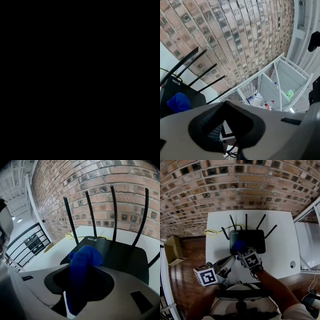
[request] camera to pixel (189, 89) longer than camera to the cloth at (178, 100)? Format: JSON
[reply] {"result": true}
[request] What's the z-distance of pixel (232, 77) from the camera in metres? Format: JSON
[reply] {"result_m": 0.781}
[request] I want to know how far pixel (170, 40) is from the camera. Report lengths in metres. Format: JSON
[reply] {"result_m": 0.186}
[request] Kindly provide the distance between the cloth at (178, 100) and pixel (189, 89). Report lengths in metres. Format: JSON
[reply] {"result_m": 0.132}
